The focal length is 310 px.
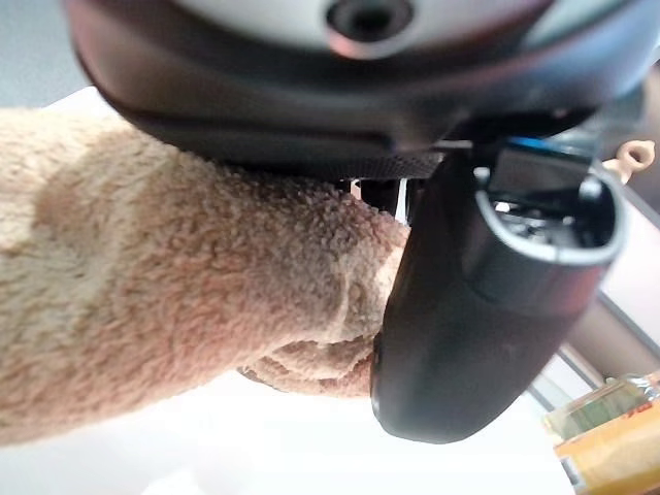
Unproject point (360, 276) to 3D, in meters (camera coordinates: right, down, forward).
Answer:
(0.004, 0.004, 0.078)

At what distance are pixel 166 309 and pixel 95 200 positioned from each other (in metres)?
0.053

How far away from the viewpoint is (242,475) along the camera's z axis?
0.137 m

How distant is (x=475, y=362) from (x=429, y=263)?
22 mm

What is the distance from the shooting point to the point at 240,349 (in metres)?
0.067

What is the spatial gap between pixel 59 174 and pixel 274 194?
7.0cm

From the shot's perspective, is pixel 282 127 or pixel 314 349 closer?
pixel 282 127

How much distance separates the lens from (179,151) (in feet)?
0.215

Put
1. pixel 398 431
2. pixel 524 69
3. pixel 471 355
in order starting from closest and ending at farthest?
pixel 524 69 < pixel 471 355 < pixel 398 431

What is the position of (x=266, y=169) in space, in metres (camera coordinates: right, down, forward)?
(-0.017, -0.020, 0.068)

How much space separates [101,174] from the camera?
3.56 inches

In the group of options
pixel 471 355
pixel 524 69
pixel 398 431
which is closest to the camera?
pixel 524 69

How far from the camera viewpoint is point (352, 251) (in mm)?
77

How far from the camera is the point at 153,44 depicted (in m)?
0.042

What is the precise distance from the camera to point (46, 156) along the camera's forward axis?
0.089 m

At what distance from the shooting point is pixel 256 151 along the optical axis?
60mm

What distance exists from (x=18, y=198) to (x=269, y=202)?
75 millimetres

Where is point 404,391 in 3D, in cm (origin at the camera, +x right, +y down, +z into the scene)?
(1.4, 3.1, 7.5)

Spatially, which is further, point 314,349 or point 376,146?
point 314,349

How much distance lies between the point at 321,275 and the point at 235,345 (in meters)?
0.024

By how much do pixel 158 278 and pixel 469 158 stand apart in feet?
0.201

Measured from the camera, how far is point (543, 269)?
49mm

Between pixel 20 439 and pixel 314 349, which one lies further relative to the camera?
pixel 314 349
